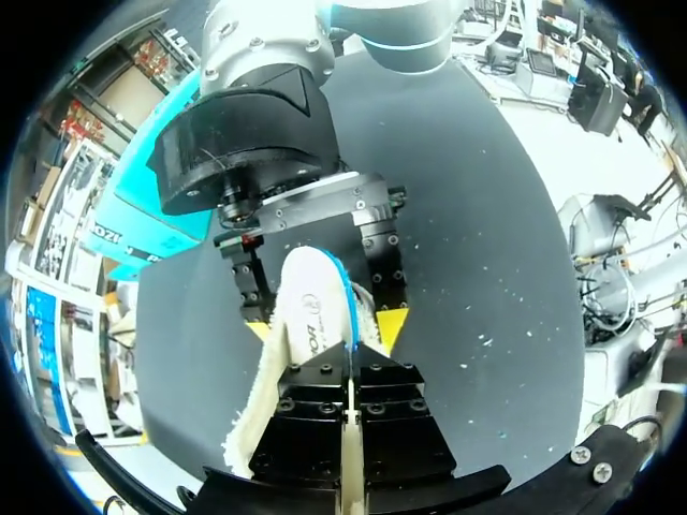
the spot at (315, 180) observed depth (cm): 11.1
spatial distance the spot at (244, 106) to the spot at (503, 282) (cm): 19.6
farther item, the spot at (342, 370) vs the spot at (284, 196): spot at (284, 196)
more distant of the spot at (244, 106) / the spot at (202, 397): spot at (202, 397)
